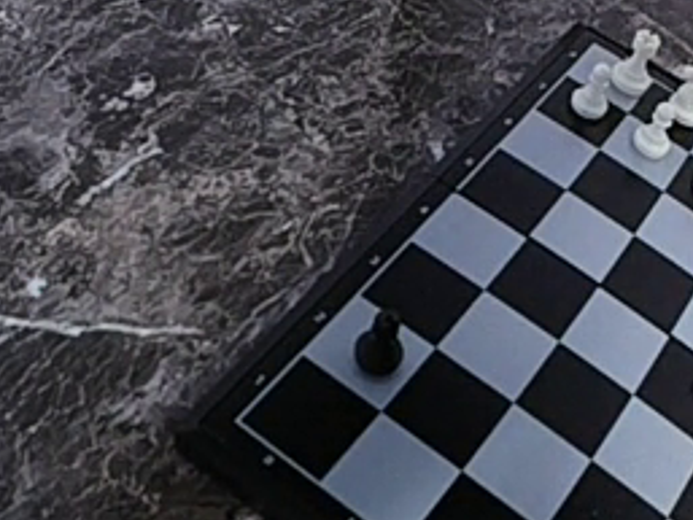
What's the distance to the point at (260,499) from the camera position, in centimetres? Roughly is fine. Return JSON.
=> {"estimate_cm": 27}
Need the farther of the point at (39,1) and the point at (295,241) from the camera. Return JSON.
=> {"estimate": "point at (39,1)"}
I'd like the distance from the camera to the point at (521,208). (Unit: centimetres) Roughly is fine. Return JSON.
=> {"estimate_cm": 35}
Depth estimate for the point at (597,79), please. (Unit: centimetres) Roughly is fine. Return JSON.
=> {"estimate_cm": 39}
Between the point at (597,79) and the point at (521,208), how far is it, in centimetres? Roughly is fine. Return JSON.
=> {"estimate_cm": 9}
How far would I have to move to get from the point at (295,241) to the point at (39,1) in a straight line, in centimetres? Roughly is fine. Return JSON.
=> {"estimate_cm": 19}
